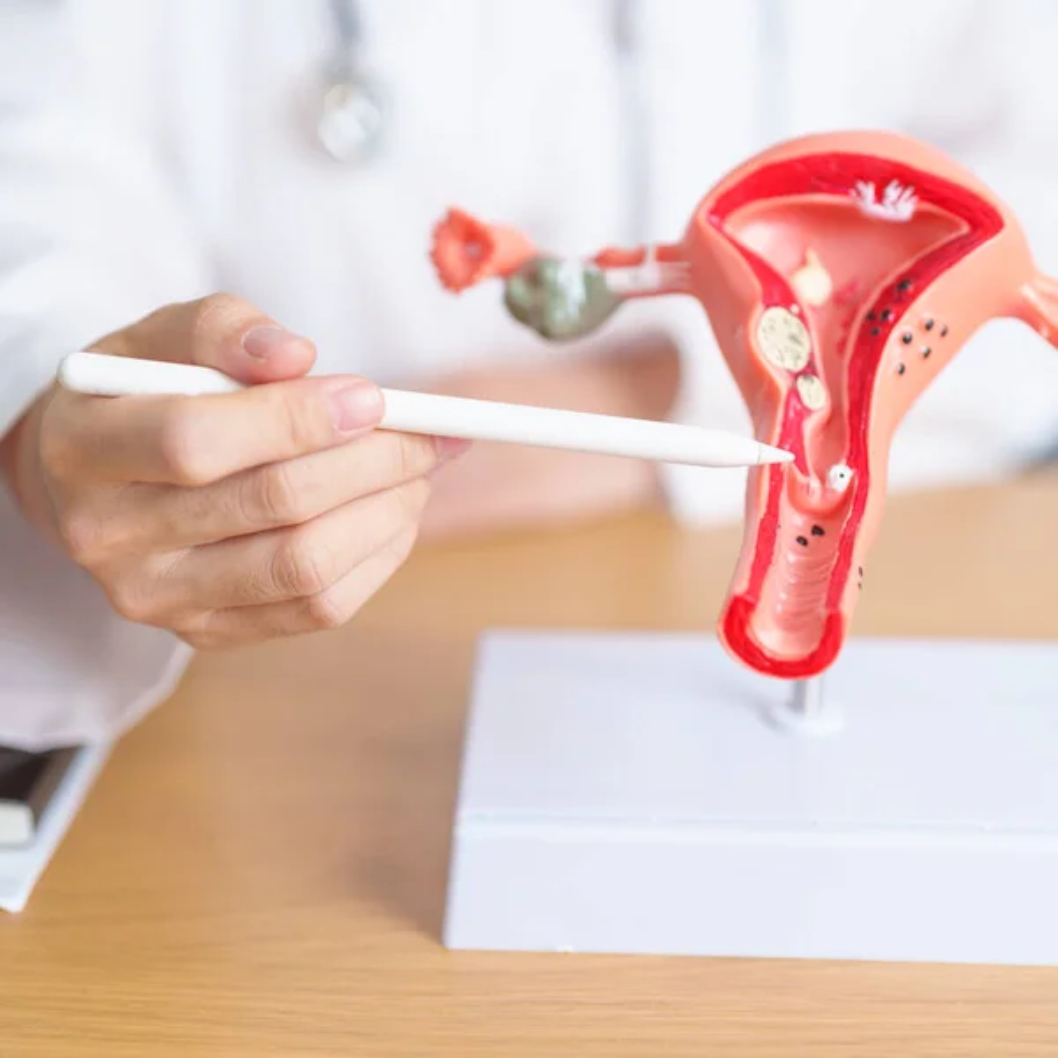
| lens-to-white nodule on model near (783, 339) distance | 51.9 centimetres |
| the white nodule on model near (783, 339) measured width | 1.3 centimetres |
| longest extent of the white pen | 17.1 centimetres |
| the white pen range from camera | 48.7 centimetres |
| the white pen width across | 0.7 centimetres |
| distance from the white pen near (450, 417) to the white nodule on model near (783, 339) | 9.1 centimetres |
